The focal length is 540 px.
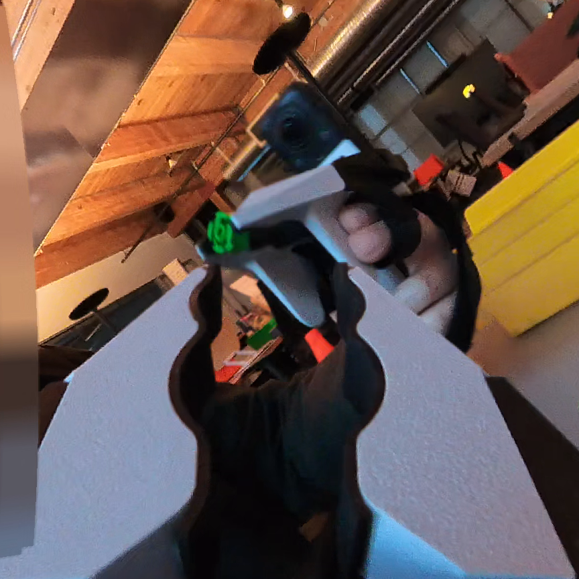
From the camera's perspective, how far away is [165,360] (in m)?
0.098

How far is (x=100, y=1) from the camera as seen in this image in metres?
3.385

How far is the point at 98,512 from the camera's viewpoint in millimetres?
69

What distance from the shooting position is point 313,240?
28.8 cm

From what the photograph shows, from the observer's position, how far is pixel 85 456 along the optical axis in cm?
7.8

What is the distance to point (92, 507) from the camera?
2.75 inches

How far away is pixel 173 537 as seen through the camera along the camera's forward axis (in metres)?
0.067

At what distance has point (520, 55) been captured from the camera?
2.718 m
